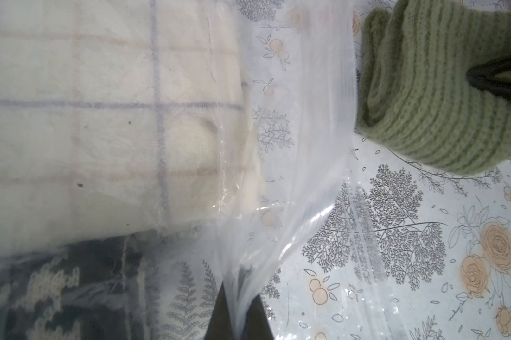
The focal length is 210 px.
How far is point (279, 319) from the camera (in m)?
0.138
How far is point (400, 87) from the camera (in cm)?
15.8
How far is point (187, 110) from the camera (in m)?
0.113
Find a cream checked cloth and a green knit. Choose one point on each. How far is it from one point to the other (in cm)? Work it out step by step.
Cream checked cloth: pixel (84, 82), depth ≈ 9.7 cm
Green knit: pixel (454, 126), depth ≈ 15.5 cm
Gap in the image plane ≈ 22.8 cm
Depth gap = 15.5 − 9.7 = 5.8 cm
Total distance = √(gap in the image plane² + depth gap²) = √(22.8² + 5.8²) = 23.5 cm
